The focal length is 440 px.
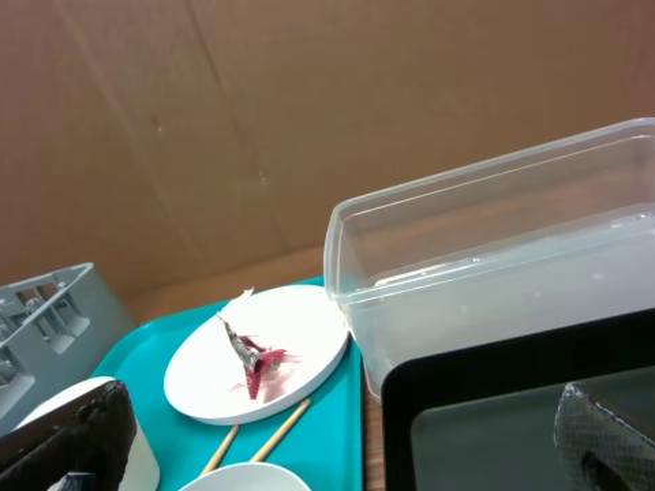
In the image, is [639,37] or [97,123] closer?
[639,37]

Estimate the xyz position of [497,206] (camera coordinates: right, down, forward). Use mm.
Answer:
(173, -40, 446)

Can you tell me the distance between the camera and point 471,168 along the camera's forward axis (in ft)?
1.409

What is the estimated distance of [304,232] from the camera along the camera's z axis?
2.105ft

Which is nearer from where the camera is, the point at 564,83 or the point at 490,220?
the point at 490,220

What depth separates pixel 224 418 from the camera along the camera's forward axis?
0.352 metres

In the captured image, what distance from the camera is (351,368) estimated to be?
1.238 feet

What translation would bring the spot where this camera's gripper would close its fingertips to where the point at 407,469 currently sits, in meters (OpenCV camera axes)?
(0.047, 0.106, 0.180)

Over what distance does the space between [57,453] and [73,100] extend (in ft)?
2.026

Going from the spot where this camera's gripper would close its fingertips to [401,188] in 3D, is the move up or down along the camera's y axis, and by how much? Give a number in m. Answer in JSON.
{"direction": "up", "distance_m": 0.091}

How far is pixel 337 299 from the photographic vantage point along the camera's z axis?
0.299m

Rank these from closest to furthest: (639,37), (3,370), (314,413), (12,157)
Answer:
(314,413) < (3,370) < (639,37) < (12,157)

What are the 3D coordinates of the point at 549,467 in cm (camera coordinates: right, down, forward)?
(12.7, 12.7, 24.9)

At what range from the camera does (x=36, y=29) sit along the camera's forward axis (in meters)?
0.539

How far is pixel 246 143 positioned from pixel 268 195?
7.6 centimetres

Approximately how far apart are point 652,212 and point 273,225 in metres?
0.453

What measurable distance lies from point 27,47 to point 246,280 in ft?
1.290

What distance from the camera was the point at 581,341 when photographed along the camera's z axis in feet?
0.935

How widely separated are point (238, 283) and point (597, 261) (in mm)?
463

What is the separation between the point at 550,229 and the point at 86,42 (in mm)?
580

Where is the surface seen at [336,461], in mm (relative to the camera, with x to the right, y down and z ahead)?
(6, 147, 300)

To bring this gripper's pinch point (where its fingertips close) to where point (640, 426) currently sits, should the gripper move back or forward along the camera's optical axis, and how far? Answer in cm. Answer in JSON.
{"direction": "back", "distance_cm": 2.5}

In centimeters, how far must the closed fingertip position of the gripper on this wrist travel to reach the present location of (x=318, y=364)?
29.7

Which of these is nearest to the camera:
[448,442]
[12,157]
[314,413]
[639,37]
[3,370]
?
[448,442]

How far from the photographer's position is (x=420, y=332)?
309 mm

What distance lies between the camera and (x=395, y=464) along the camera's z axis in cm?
26.8

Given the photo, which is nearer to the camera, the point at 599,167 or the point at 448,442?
the point at 448,442
